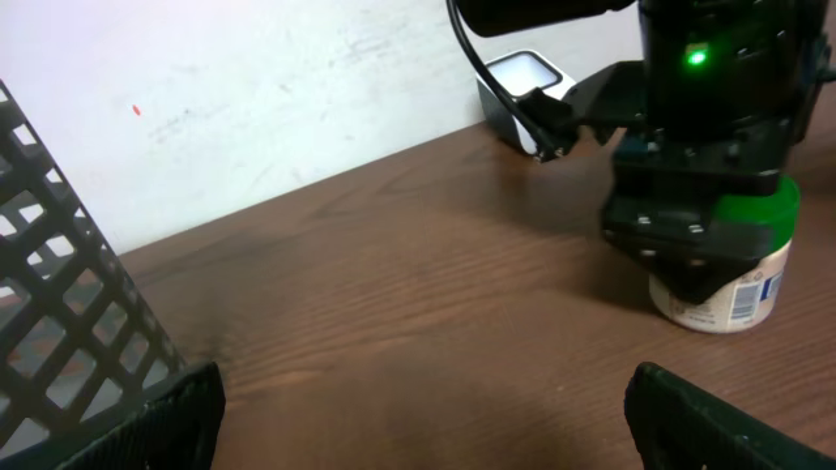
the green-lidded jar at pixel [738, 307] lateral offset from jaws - 7 in right
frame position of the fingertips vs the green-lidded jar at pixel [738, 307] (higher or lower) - lower
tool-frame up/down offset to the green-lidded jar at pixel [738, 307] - 3 in down
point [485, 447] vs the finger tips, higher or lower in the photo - lower
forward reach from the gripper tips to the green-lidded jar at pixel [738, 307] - 5 in
